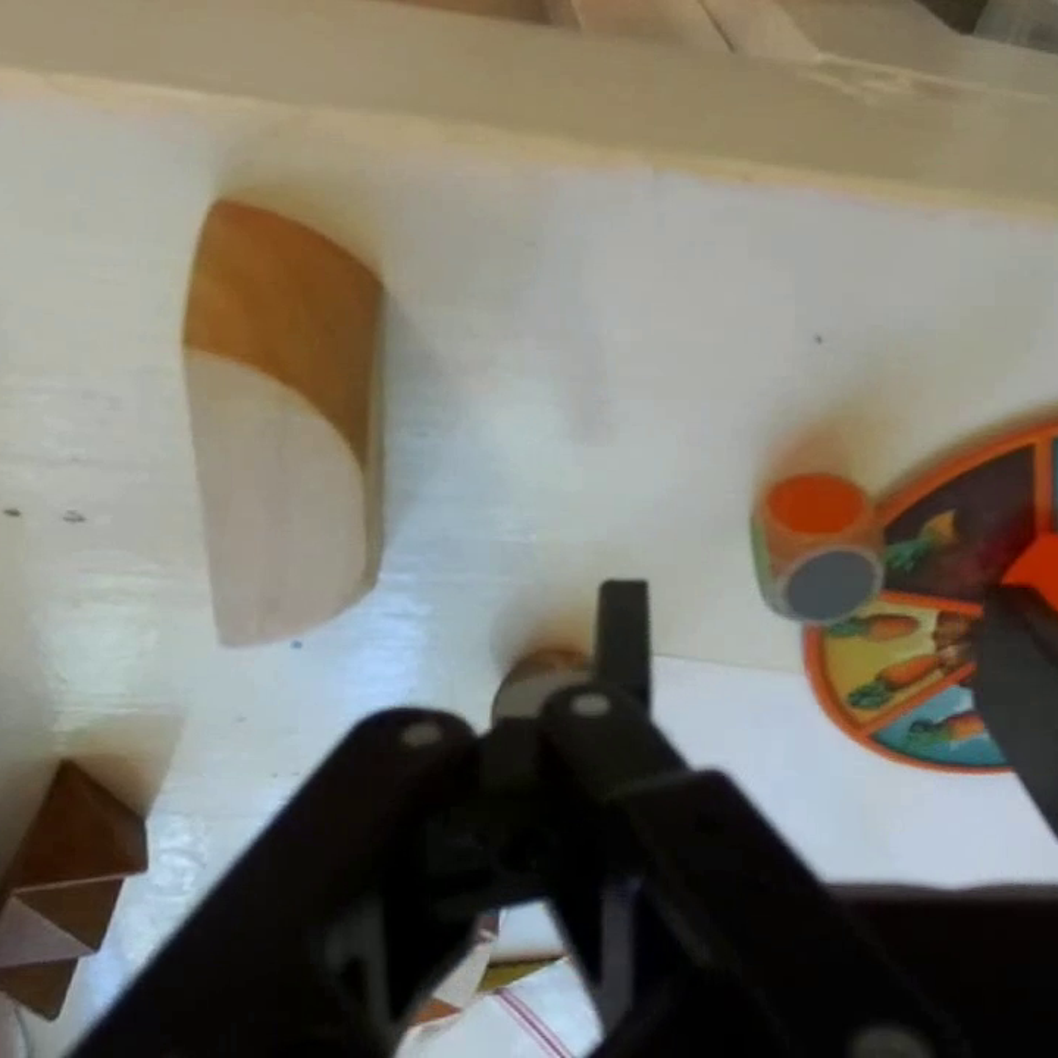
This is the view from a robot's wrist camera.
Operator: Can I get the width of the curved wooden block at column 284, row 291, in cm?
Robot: 2.5 cm
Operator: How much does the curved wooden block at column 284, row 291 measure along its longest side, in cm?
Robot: 6.5 cm
